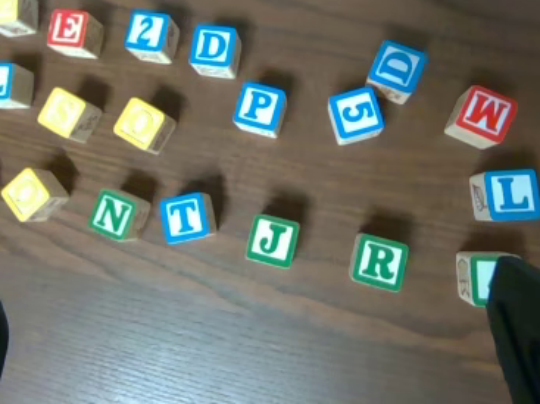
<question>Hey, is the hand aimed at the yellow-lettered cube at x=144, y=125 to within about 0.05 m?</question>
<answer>No</answer>
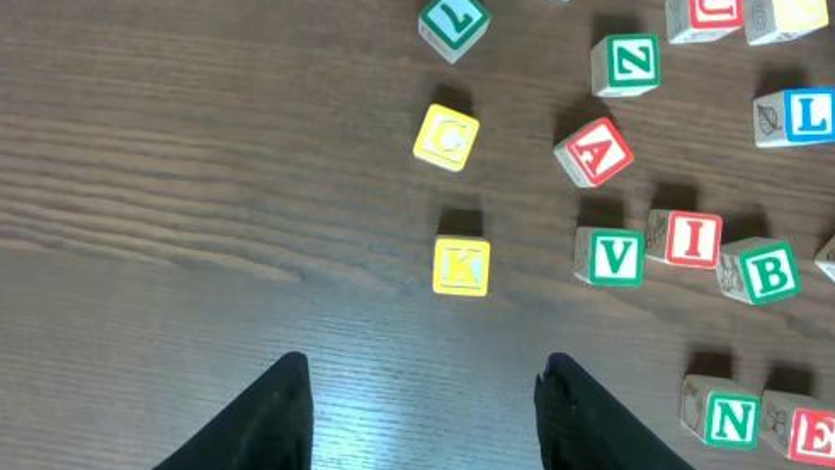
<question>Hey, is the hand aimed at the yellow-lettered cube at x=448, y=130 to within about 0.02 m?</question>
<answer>No</answer>
